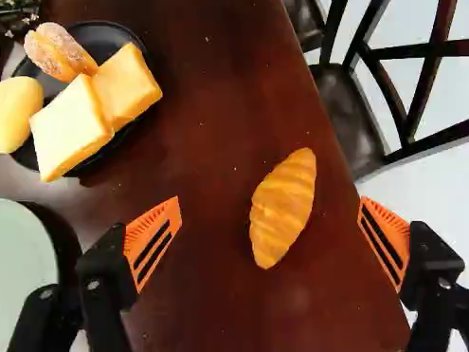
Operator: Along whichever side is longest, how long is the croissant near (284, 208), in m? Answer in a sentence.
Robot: It comes to about 0.127 m.
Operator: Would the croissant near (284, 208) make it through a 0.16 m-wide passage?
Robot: yep
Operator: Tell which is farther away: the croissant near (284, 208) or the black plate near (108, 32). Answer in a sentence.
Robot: The black plate is further.
